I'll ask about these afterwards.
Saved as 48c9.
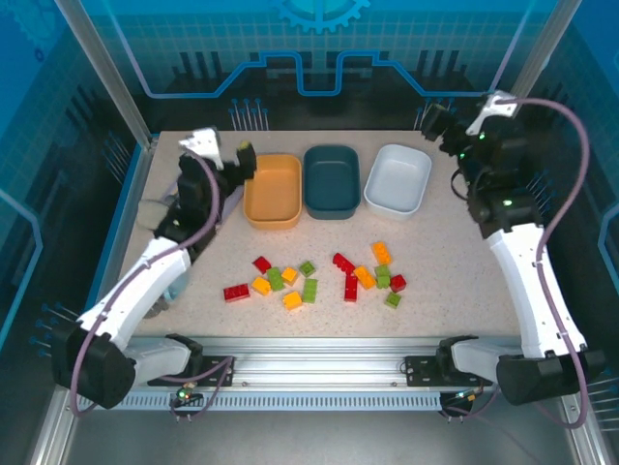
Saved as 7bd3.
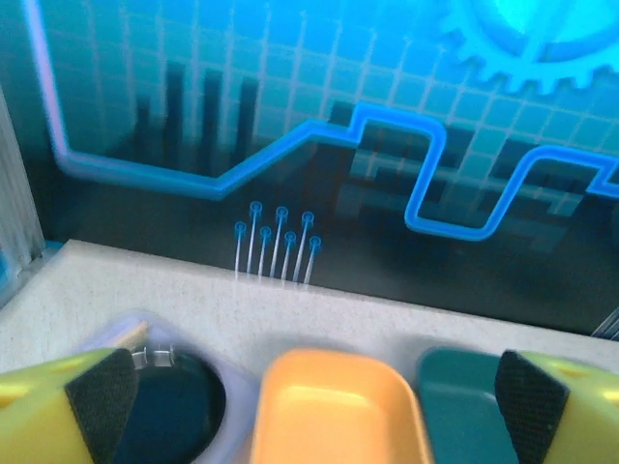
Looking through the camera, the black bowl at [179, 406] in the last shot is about 399 mm away.
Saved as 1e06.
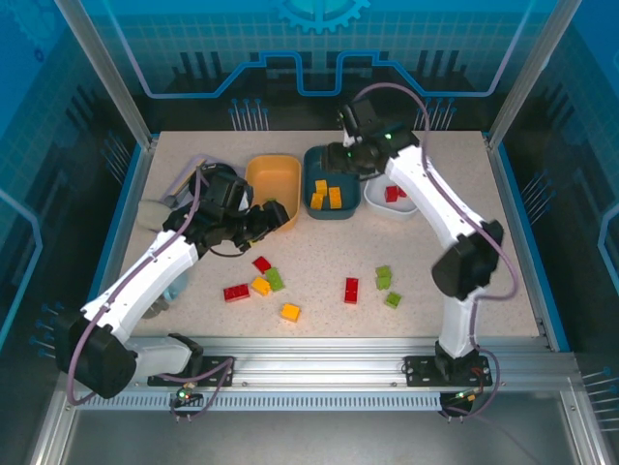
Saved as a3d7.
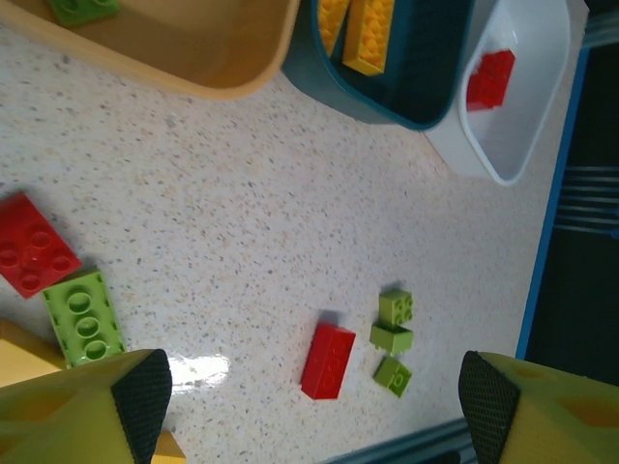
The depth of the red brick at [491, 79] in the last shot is 409 mm.
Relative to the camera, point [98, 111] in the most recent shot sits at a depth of 221 mm.
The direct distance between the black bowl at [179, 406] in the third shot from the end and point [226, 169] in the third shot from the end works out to 288 mm.
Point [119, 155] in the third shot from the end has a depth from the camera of 496 mm.
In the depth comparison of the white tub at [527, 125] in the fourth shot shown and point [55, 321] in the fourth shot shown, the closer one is point [55, 321] in the fourth shot shown.
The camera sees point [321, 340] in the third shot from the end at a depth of 520 mm.
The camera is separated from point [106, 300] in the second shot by 504 mm.
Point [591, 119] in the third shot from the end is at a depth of 435 mm.
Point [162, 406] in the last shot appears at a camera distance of 90 mm.
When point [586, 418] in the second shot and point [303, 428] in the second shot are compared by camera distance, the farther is point [303, 428] in the second shot.
